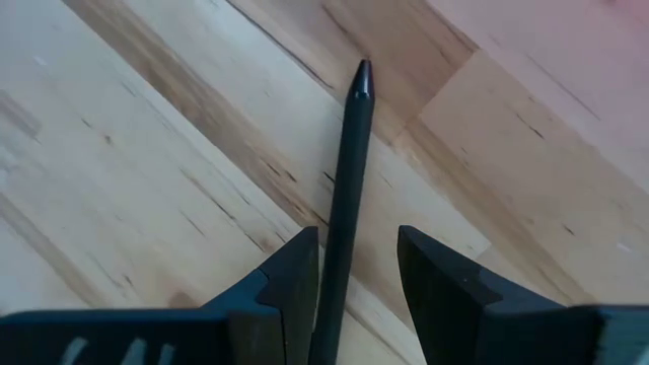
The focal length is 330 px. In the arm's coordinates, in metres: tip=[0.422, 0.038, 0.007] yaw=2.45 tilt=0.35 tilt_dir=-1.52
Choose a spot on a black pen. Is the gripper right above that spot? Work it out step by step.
Black pen: pixel (345, 193)
Spot straight below the gripper: (367, 230)
Error right in the picture ≈ -0.007 m
Error up in the picture ≈ 0.013 m
Picture right, in the arm's axes = (cos(yaw), sin(yaw)) = (cos(2.45), sin(2.45)) = (-0.770, 0.638)
Picture up, in the arm's axes = (-sin(yaw), cos(yaw)) = (-0.638, -0.770)
Move = error right * picture right + error up * picture up = -0.007 * (-0.770, 0.638) + 0.013 * (-0.638, -0.770) = (-0.003, -0.014) m
Target = tip + move = (0.422, 0.038) + (-0.003, -0.014) = (0.419, 0.024) m
Length of the move = sqrt((-0.003)^2 + (-0.014)^2) = 0.014 m
Lined up (within 0.02 m)? 0.014 < 0.02, so yes
